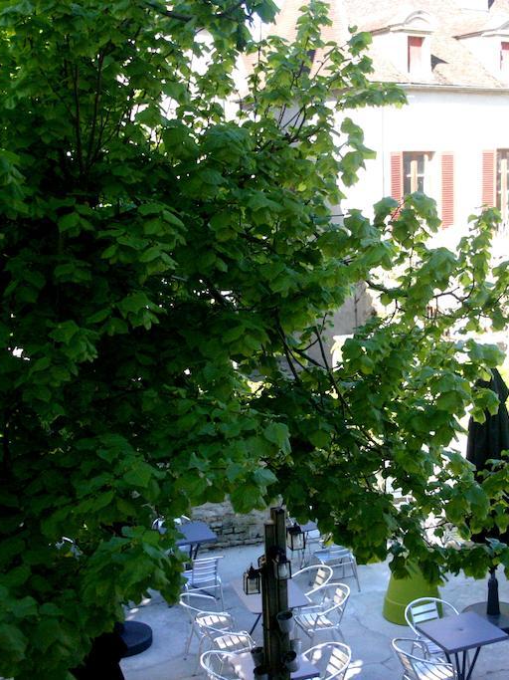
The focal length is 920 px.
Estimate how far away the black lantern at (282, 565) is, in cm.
629.3
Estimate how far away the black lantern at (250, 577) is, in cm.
669.1
